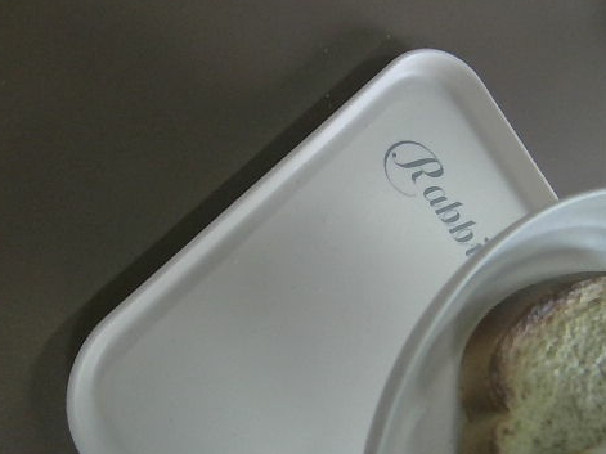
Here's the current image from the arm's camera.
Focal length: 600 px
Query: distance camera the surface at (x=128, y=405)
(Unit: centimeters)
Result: 20.8 cm
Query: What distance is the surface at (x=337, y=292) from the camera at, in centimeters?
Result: 24.9 cm
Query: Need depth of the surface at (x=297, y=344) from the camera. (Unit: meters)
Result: 0.239 m
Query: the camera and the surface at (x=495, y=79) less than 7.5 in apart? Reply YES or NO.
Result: NO
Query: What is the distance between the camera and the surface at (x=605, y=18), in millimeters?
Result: 338 mm
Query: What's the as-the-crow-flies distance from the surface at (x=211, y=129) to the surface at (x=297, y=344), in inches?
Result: 3.6 in
